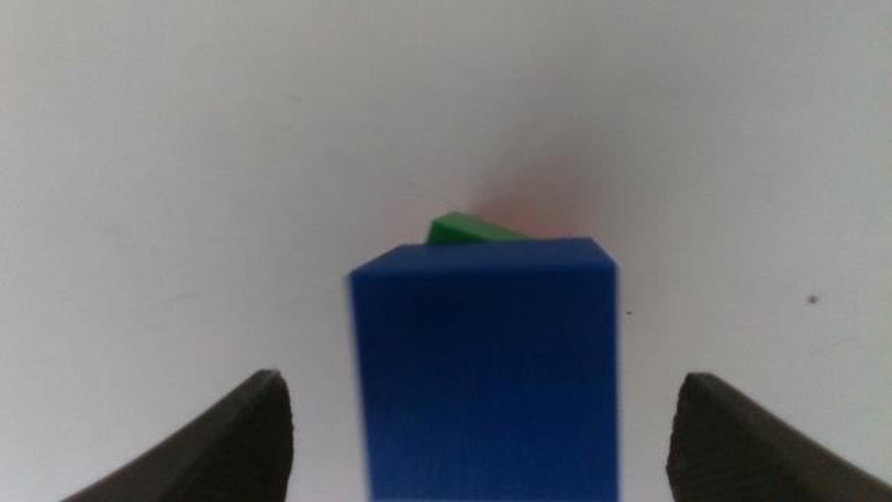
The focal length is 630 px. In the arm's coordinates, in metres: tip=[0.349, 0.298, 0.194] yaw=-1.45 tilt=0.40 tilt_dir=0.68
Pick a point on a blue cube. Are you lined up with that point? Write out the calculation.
Blue cube: at (484, 318)
Spot straight below the gripper: (498, 388)
Gap right in the image ≈ -0.003 m
Gap up in the image ≈ 0.015 m
Image right, in the arm's axes = (cos(yaw), sin(yaw)) = (cos(-1.45), sin(-1.45)) = (0.121, -0.993)
Image up, in the arm's axes = (-sin(yaw), cos(yaw)) = (0.993, 0.121)
Move = gap right · image right + gap up · image up = -0.003 · (0.121, -0.993) + 0.015 · (0.993, 0.121) = (0.015, 0.005) m
Target = tip + move = (0.349, 0.298) + (0.015, 0.005) = (0.364, 0.303) m
Distance to move = √(0.015² + 0.005²) = 0.016 m
Lined up (within 0.02 m)? 0.016 < 0.02, so yes
